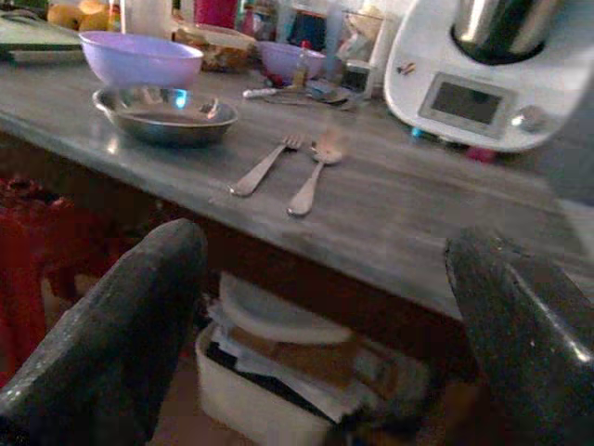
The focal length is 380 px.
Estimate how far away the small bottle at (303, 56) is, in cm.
67.9
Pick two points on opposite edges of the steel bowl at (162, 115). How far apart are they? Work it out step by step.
Real span: about 11.9 cm
Opposite edges: (100, 109), (232, 123)
Span in pixels = sqrt((232 - 100)^2 + (123 - 109)^2) = 133 px
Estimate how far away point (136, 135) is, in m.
0.345
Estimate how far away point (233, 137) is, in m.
0.410
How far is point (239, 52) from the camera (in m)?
0.699
